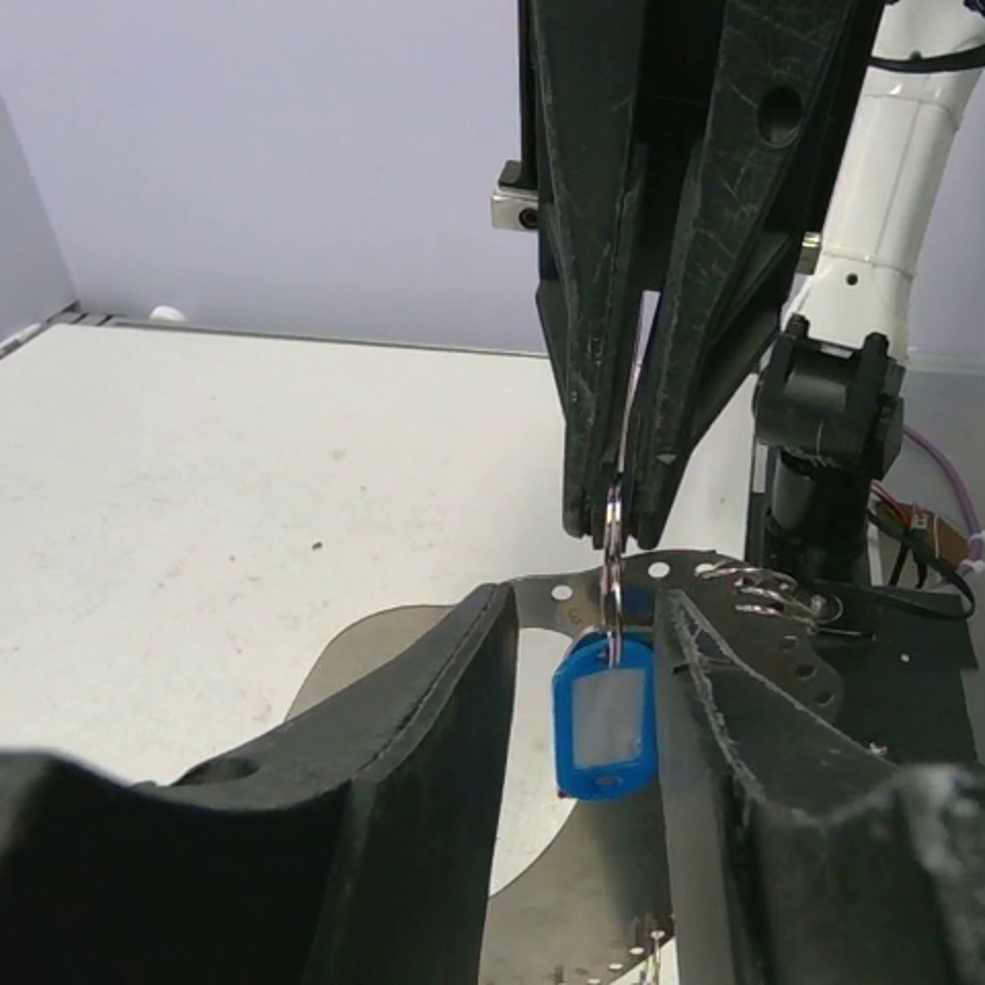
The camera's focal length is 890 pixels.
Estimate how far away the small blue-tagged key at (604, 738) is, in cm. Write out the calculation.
Actual span ≈ 3.1 cm
Edge pixels: (602, 634), (606, 798)
Span in the image = √((606 − 602)² + (798 − 634)²) = 164 px
Distance from the camera = focal length × actual span / span in the image = 890 × 3.1 / 164 = 16.8 cm
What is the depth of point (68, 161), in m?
0.876
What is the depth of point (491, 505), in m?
0.644
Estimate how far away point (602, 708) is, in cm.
16.6
